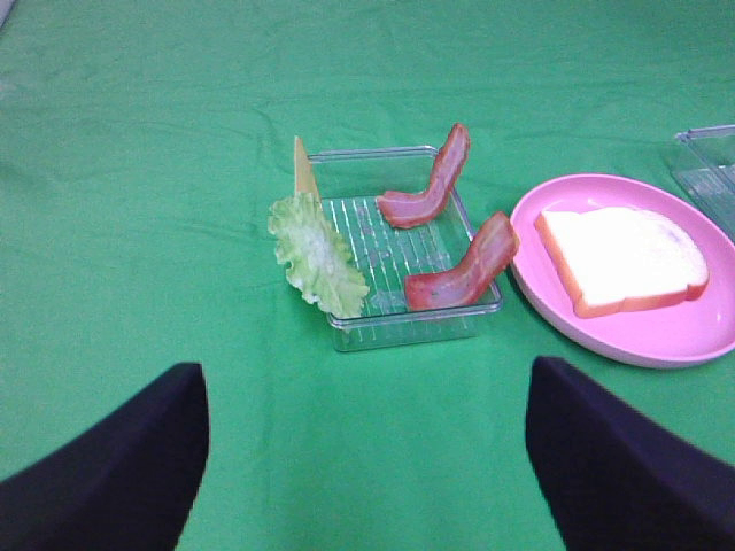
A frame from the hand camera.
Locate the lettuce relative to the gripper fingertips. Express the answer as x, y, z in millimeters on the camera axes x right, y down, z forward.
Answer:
(-37, -30, 304)
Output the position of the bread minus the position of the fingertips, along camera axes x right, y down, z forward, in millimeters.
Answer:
(225, -24, 375)
